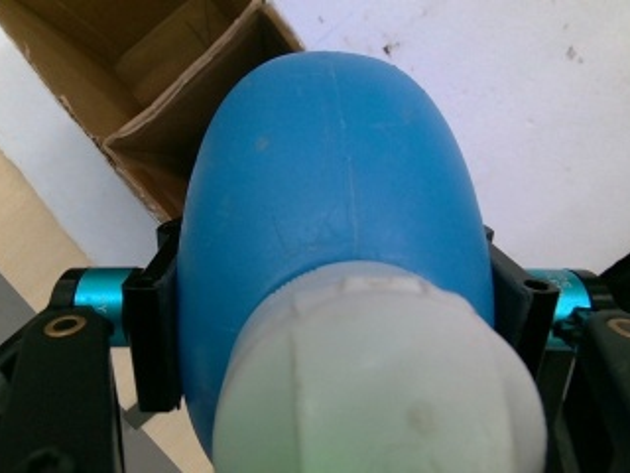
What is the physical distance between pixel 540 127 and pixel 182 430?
415mm

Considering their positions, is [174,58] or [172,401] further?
[174,58]

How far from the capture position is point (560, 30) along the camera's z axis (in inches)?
13.76

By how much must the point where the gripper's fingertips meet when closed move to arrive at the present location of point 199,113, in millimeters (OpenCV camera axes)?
(-65, -76, 119)

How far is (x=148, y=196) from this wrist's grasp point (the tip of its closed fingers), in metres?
0.11

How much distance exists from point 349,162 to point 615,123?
14.70 inches

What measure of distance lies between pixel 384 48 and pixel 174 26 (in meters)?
0.17

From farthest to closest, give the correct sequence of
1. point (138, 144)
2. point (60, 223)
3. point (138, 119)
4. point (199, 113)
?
point (60, 223)
point (199, 113)
point (138, 144)
point (138, 119)

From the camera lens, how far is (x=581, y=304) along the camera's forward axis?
0.09 meters

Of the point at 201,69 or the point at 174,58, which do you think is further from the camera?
the point at 174,58

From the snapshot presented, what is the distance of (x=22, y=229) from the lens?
0.36m

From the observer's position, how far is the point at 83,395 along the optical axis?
0.182ft

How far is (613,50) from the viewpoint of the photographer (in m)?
0.35

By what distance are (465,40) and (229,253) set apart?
34.1 centimetres

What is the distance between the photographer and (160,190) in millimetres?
208

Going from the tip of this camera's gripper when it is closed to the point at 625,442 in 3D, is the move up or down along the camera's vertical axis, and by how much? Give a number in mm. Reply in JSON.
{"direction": "down", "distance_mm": 19}

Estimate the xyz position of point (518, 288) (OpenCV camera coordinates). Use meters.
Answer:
(0.038, 0.010, 0.084)

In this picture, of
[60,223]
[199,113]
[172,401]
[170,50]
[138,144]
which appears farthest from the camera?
[60,223]

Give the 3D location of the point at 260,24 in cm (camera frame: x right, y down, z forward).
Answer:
(-2.5, -9.5, 19.0)

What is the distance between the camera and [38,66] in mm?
180

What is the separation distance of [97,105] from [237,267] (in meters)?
0.19

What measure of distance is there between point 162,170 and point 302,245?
0.19 metres

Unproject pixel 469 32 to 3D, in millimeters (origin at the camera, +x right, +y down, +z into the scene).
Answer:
(121, -161, 347)

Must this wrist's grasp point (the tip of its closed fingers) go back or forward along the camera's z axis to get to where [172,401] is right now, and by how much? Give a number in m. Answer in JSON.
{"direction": "back", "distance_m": 0.030}

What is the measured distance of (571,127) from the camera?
1.182ft

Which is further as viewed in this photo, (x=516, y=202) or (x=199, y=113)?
(x=516, y=202)

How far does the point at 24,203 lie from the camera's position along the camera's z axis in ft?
1.18
